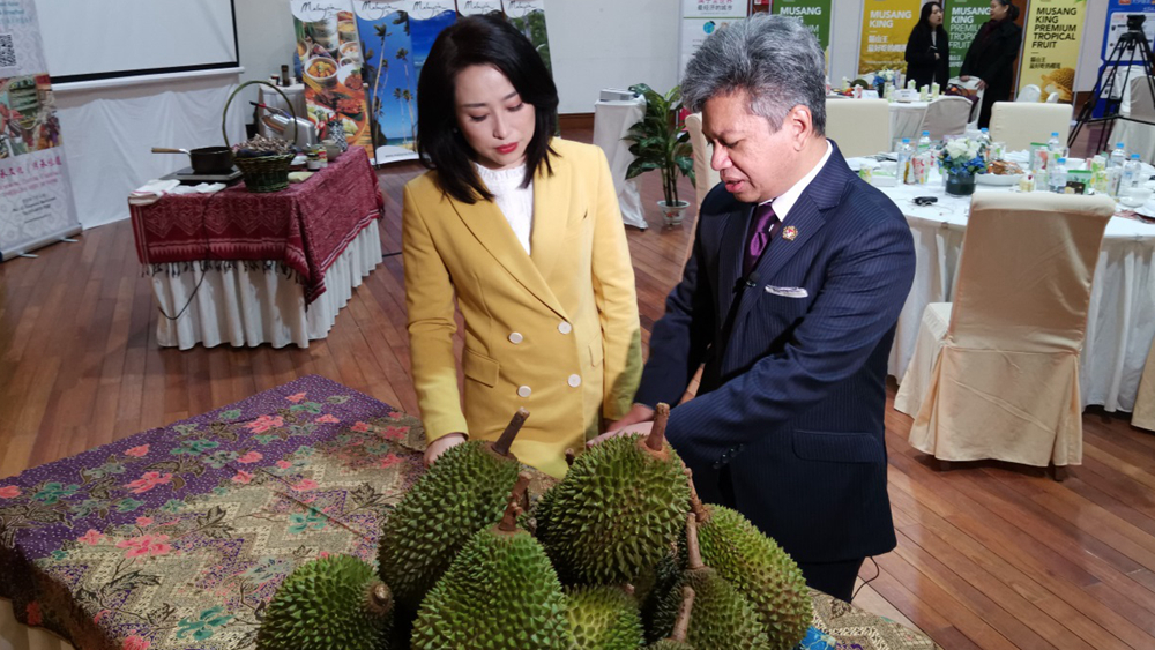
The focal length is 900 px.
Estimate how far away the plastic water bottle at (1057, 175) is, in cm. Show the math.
Opposite edges: (1058, 158), (1056, 192)
True size ≈ 16.7 cm
Apparent size = √((1058 - 1056)² + (192 - 158)²) = 34 px
Distance = focal length · true size / apparent size = 900 · 16.7 / 34 = 442.1 cm
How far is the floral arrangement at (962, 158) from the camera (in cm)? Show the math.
Opposite edges: (938, 156), (985, 156)
True size ≈ 22.5 cm
Apparent size = 985 - 938 = 47 px
Distance = focal length · true size / apparent size = 900 · 22.5 / 47 = 430.9 cm
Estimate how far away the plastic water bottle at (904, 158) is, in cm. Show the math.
Opposite edges: (905, 137), (905, 183)
True size ≈ 23.9 cm
Apparent size = 183 - 137 = 46 px
Distance = focal length · true size / apparent size = 900 · 23.9 / 46 = 467.6 cm
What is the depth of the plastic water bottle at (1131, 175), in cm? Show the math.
Opposite edges: (1134, 153), (1127, 194)
True size ≈ 19.5 cm
Apparent size = √((1134 - 1127)² + (194 - 153)²) = 42 px
Distance = focal length · true size / apparent size = 900 · 19.5 / 42 = 417.9 cm
